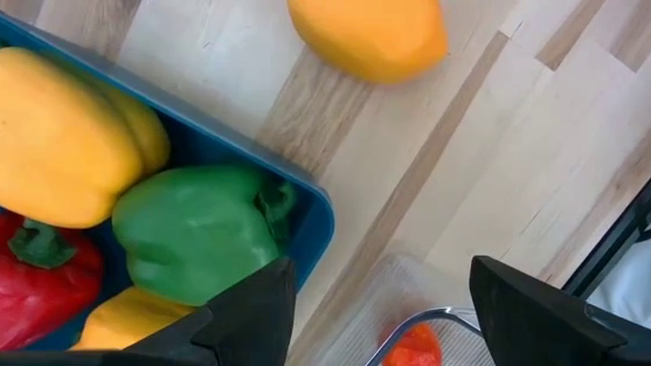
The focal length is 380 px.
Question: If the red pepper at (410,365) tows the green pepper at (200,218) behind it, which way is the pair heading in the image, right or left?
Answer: Right

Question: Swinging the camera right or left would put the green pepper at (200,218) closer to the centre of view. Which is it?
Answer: Left

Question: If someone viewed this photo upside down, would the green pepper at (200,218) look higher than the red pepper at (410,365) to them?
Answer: No

